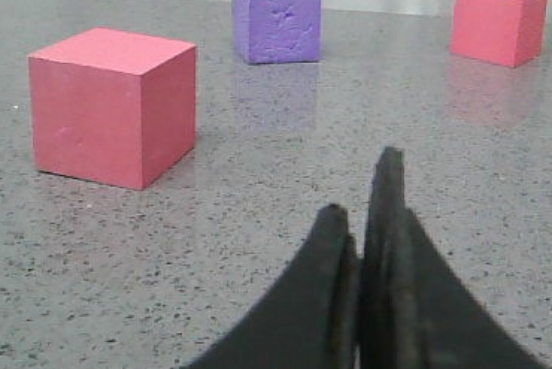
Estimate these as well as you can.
* **lens-to-pink cube at (112, 91) distance:** 34.9 centimetres
* **the pink cube at (112, 91) width, estimated:** 7.9 centimetres
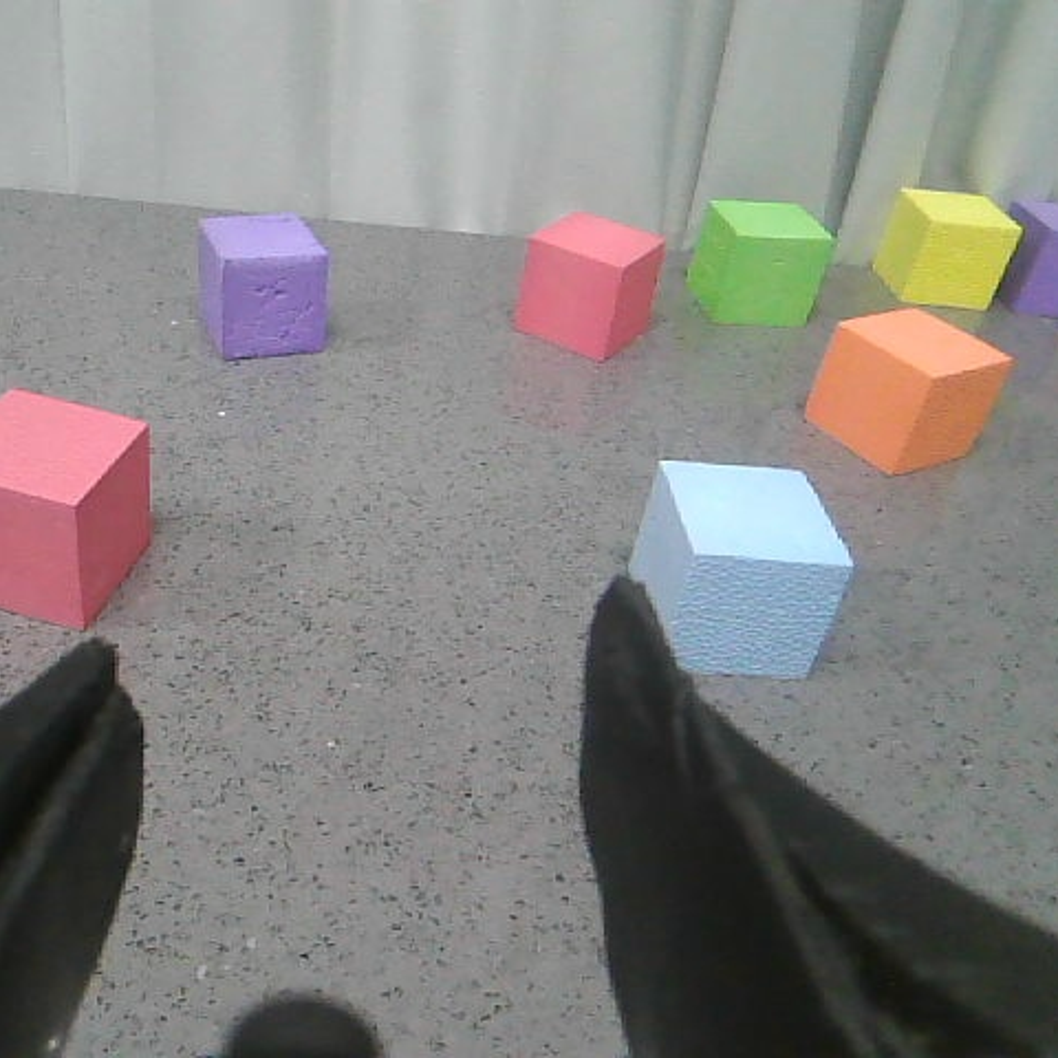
* **lens-to-pink cube at (38, 494) distance:** 38.4 centimetres
* **the blue block at (743, 563) width, estimated:** 8.9 centimetres
